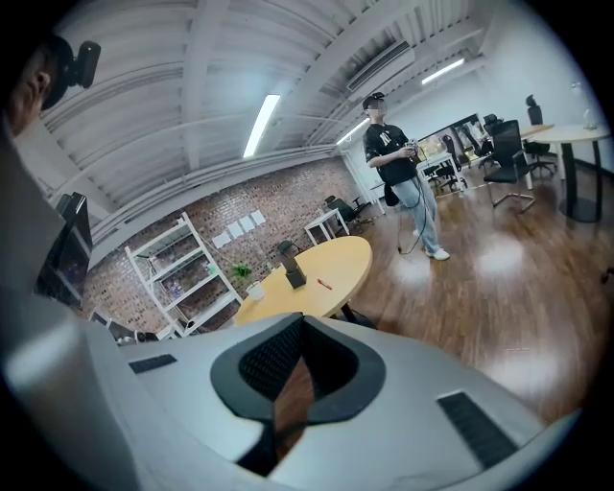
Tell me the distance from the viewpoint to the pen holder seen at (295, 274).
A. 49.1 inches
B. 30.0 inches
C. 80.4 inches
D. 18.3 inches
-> B. 30.0 inches
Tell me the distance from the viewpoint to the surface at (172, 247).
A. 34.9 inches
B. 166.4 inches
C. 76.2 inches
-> C. 76.2 inches
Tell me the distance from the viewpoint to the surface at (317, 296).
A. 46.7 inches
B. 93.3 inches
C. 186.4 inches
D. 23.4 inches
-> D. 23.4 inches
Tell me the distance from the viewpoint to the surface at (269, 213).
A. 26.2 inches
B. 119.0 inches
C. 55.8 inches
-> B. 119.0 inches
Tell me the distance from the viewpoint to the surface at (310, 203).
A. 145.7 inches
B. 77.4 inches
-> A. 145.7 inches
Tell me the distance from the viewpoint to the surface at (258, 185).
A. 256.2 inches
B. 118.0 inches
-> B. 118.0 inches
